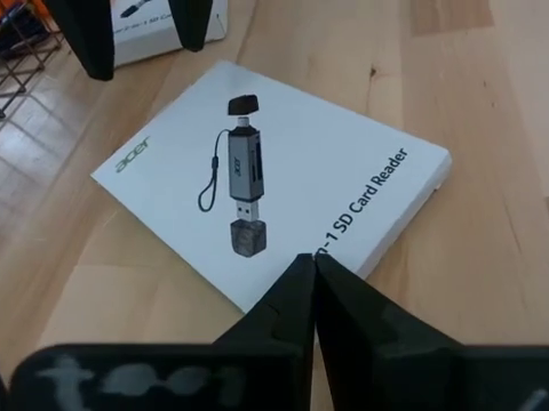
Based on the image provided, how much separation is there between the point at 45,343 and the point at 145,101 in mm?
135

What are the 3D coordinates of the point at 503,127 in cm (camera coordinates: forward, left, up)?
(13.8, -8.8, 3.0)

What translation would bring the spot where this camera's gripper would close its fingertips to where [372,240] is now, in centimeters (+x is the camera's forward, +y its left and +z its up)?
(0.1, -1.6, 1.0)

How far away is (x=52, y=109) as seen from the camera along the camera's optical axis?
0.782 ft

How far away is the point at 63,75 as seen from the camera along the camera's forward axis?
0.259 m

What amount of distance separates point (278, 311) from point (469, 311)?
0.067m

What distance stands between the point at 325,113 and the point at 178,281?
85mm

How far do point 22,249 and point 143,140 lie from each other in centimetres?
7.8

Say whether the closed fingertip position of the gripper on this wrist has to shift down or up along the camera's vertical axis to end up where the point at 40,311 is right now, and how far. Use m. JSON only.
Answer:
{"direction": "down", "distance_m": 0.022}

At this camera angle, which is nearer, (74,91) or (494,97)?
(494,97)

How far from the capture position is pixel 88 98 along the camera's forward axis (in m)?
0.234

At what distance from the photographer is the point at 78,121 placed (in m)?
0.221

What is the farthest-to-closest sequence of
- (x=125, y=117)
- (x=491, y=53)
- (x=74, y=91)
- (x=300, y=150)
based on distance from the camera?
(x=74, y=91)
(x=125, y=117)
(x=491, y=53)
(x=300, y=150)

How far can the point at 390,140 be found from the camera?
129 mm

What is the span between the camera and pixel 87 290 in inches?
5.91

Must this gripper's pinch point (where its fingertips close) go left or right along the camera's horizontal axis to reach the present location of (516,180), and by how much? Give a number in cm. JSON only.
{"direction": "right", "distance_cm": 7.0}

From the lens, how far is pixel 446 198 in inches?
5.02

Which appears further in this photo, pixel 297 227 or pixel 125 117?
pixel 125 117

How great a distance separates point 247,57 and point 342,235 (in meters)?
0.138

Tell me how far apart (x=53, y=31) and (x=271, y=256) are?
30.4 centimetres

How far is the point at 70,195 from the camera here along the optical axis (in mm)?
186

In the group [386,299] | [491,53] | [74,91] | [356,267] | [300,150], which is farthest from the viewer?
[74,91]

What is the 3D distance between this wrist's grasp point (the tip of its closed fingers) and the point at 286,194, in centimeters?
3.1

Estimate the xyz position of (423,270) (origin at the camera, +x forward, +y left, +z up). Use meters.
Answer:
(0.116, -0.047, -0.021)

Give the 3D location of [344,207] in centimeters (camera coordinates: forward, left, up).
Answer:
(11.8, -2.2, -0.1)

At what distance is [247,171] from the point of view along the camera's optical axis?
116 mm

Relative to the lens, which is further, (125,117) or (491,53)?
(125,117)
